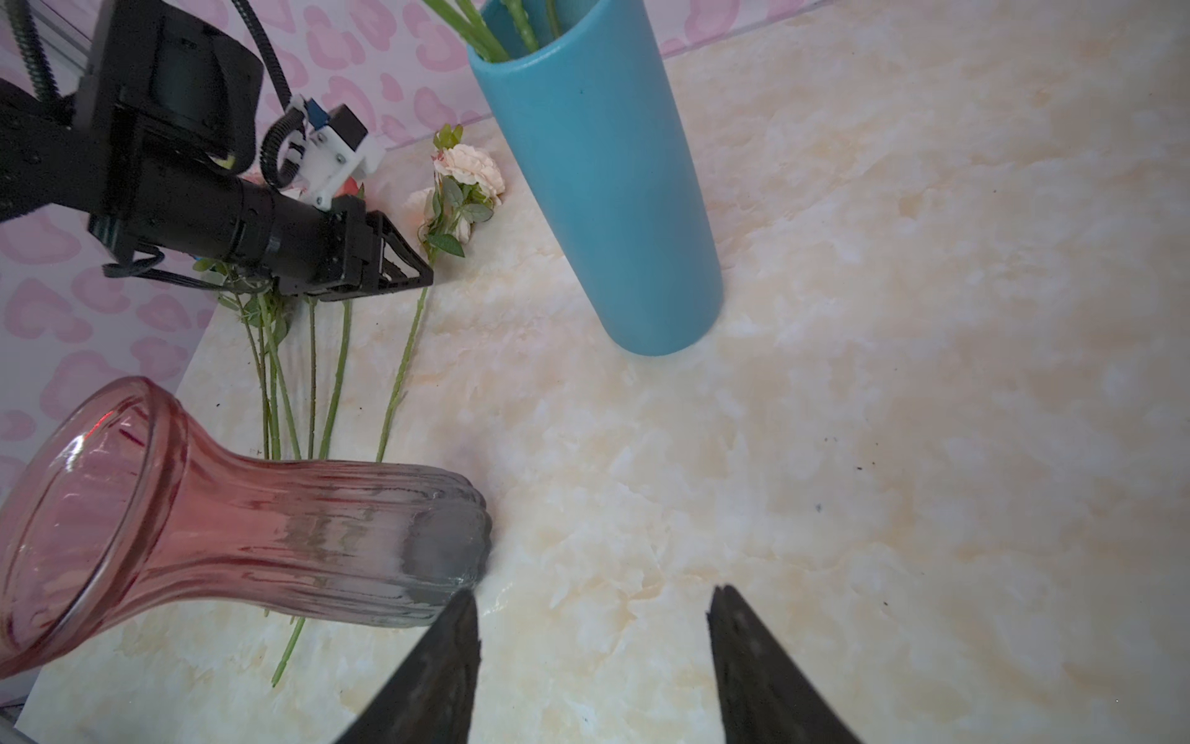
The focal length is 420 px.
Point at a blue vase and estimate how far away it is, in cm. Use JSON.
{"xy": [580, 99], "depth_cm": 16.0}
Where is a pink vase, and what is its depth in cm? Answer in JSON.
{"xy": [142, 518], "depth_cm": 13.9}
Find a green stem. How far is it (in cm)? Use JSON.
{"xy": [522, 29], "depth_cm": 18.1}
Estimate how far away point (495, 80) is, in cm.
15.8
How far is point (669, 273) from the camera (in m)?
0.250
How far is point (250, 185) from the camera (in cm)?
28.1
